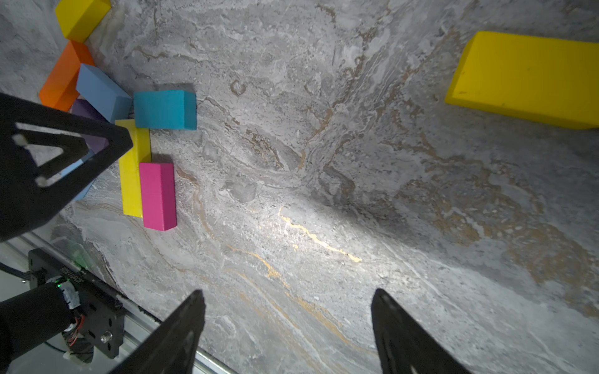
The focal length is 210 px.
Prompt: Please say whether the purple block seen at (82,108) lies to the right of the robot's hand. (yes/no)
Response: no

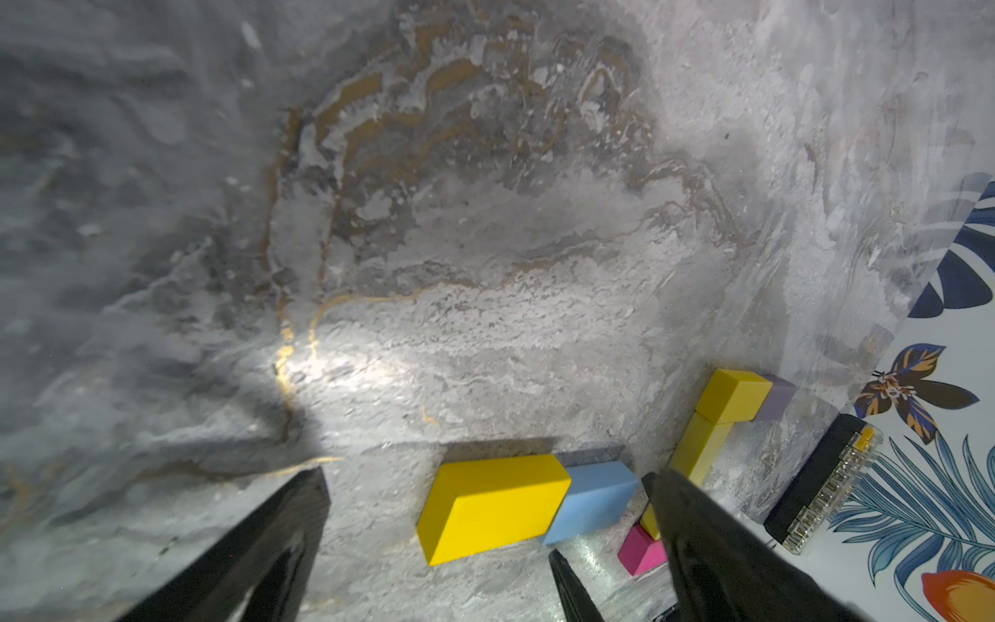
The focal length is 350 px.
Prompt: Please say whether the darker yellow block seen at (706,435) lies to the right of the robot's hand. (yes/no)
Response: yes

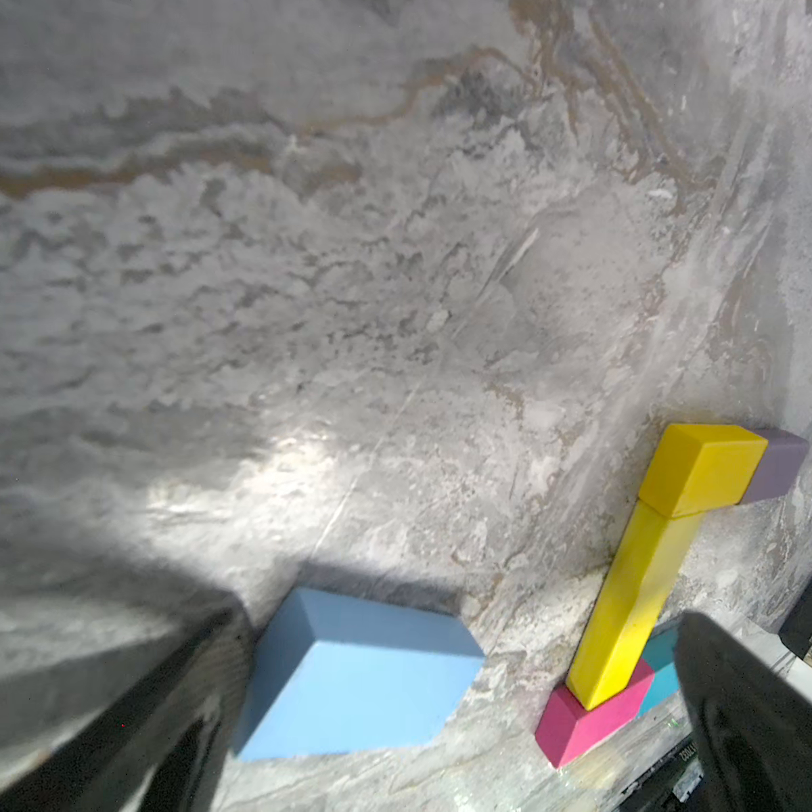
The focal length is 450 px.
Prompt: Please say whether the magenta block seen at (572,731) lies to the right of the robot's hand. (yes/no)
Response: yes

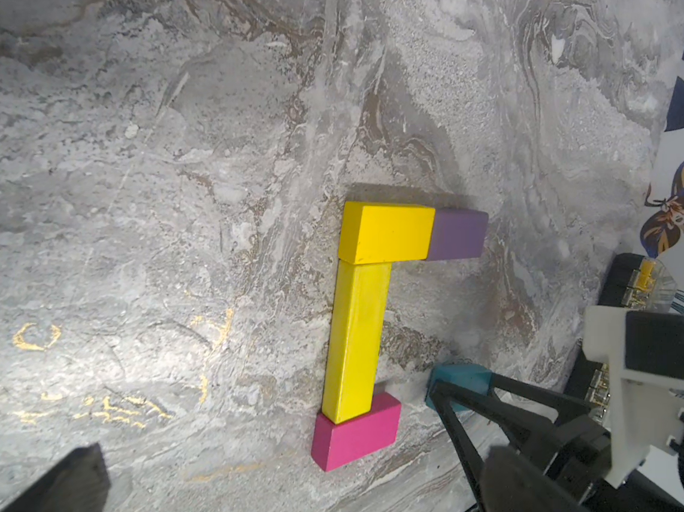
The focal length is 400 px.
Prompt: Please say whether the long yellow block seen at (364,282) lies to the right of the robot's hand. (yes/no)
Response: yes

